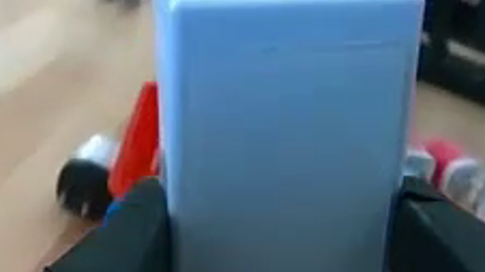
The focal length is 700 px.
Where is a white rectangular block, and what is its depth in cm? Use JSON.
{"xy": [288, 48], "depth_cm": 8.6}
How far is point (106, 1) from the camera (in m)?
0.63
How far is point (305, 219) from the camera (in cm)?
9.5
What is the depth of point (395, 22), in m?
0.09
